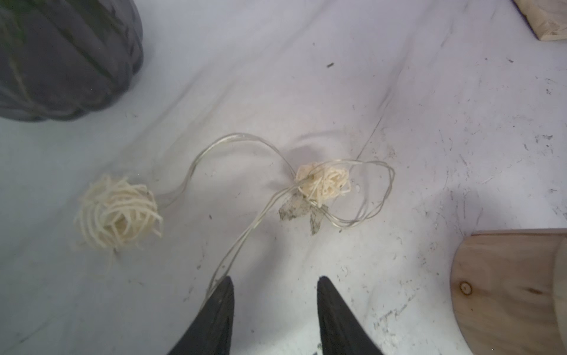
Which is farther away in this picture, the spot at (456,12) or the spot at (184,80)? spot at (456,12)
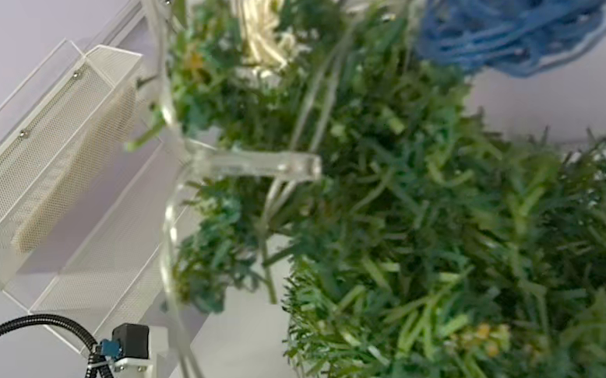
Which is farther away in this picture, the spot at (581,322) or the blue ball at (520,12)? spot at (581,322)
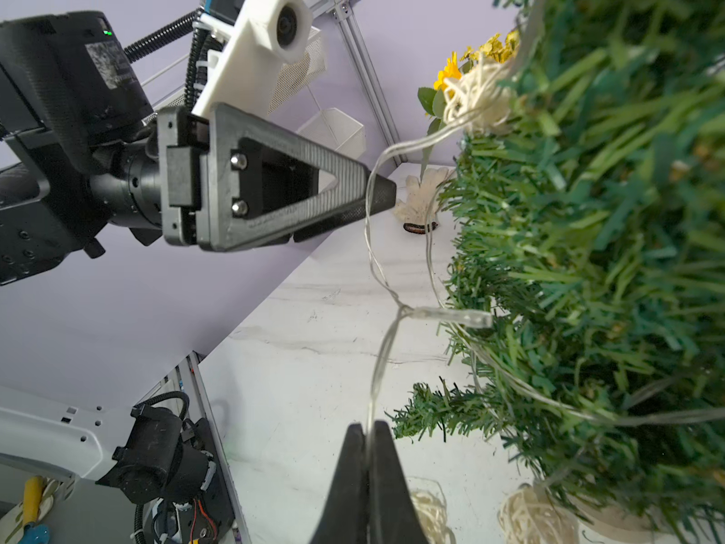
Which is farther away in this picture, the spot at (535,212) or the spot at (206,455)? spot at (206,455)
